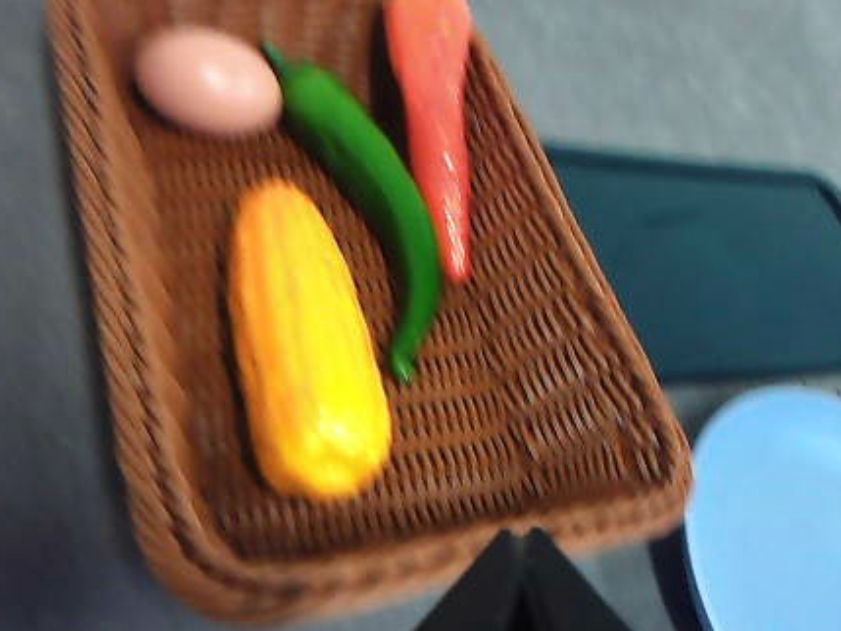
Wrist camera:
- the basket at [138, 416] horizontal side vs hand: left
- fingertip-to-carrot at [434, 104] distance: 13.2 inches
- sideways move to the green pepper at [363, 183]: left by 2.9 inches
- closer to TCP (the corn at [306, 343]/the egg at [206, 79]): the corn
- forward distance from fingertips along the gripper's pointing direction to the basket at [138, 416]: 5.4 inches
